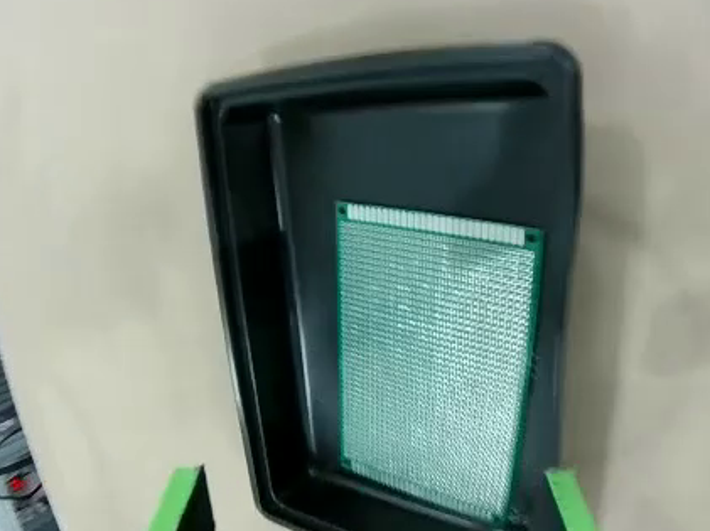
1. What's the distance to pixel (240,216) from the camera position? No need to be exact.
about 23 cm
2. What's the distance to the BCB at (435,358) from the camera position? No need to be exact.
about 22 cm
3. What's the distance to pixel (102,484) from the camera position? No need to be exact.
about 42 cm
